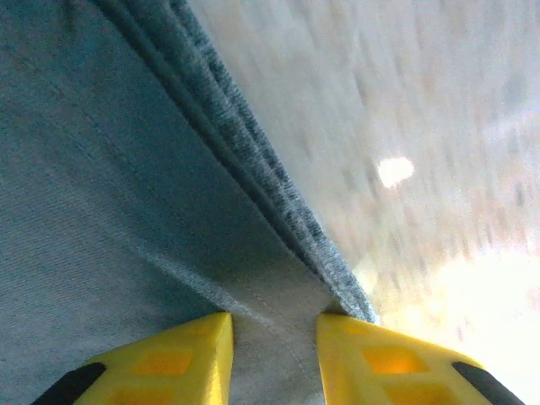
Find the distance between the grey t-shirt seen at (126,186) and the camera. Reply in plain English.
Answer:
The depth at the grey t-shirt seen at (126,186) is 2.6 inches.
How far from the camera would you say the spot at (360,341) is? Reply in plain English.
Answer:
From the viewpoint of this photo, the spot at (360,341) is 2.8 inches away.
depth from camera for the spot at (111,88)
Reply in plain English.
Answer:
The spot at (111,88) sits 2.3 inches from the camera.
Does the camera see the spot at (349,296) at a greater distance than the spot at (409,82)? (Y/N)
Answer:
Y
Is the spot at (33,319) in excess of 2 inches from the lens? (Y/N)
Answer:
Y
How far is the grey t-shirt seen at (126,186) from the spot at (349,296)? Reply in plain English.
Answer:
A string stretched from the grey t-shirt seen at (126,186) to the spot at (349,296) would measure 2.4 inches.
At what distance from the camera does the spot at (46,343) appear? Reply in plain English.
Answer:
The camera sees the spot at (46,343) at a depth of 3.6 inches.
